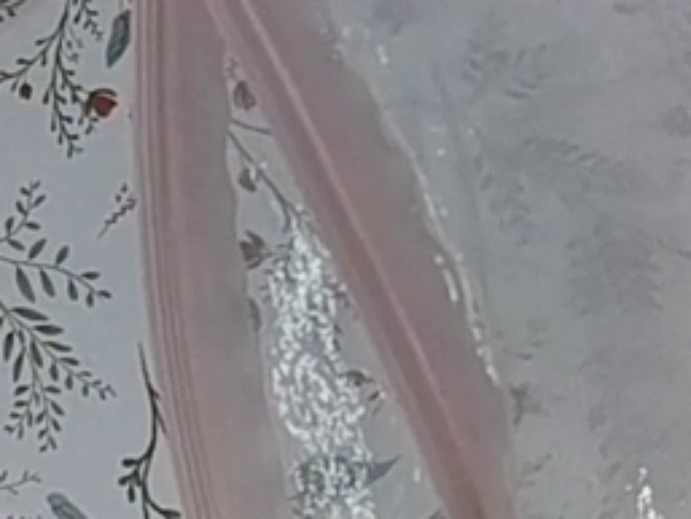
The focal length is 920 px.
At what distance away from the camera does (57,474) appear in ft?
0.92

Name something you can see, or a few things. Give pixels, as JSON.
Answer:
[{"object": "pinkish zipper", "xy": [337, 181]}]

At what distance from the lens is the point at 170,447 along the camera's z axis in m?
0.28

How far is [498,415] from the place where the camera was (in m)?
0.28

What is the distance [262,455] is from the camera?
0.29m

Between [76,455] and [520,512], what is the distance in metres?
0.14

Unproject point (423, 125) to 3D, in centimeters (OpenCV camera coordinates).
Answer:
(2.6, -4.5, 30.7)

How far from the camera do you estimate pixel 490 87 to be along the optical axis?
0.31 m

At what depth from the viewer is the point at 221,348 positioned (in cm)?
30.4

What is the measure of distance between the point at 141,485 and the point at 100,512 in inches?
0.63

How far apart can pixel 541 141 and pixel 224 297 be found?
0.12 m

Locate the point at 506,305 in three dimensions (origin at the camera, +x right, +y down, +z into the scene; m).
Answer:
(0.051, 0.015, 0.287)

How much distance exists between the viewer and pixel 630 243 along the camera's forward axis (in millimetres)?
289

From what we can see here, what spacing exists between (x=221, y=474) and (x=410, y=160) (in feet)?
0.40

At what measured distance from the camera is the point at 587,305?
28.5 cm
